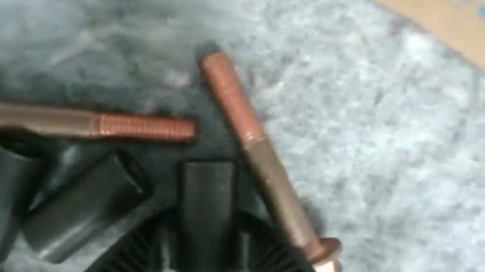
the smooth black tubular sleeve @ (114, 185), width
Best guess: 16 millimeters.
